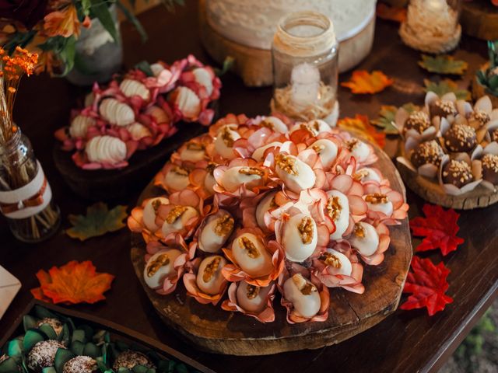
depth from camera for the glass jar with lid located at (305,67)
1017 millimetres.

depth from camera for the wooden tray located at (280,332)
811 millimetres.

depth from camera for point (190,76)
1034 millimetres.

